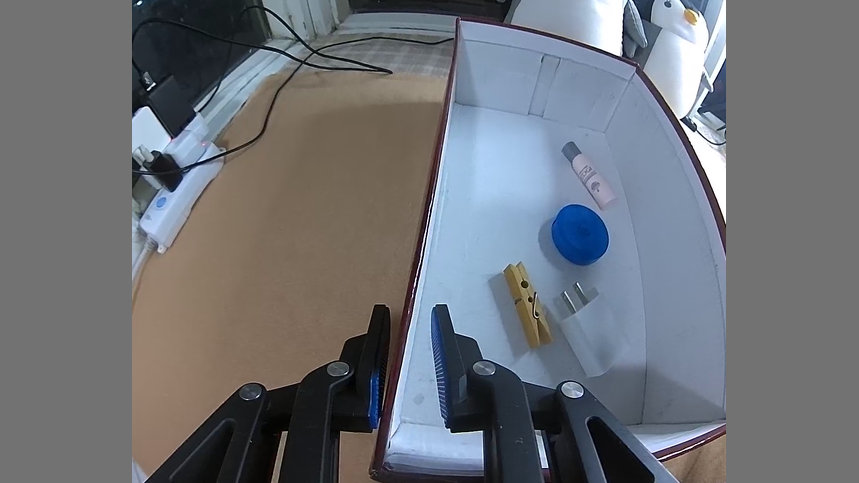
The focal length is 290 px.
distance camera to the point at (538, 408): 6.5 centimeters
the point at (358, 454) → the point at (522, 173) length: 25.5 centimeters
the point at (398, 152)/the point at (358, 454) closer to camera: the point at (358, 454)
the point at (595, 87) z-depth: 23.4 centimeters
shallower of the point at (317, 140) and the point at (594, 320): the point at (594, 320)
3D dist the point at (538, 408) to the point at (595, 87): 30.3 centimeters
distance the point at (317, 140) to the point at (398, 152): 8.8 centimeters
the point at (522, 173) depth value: 24.5 centimeters
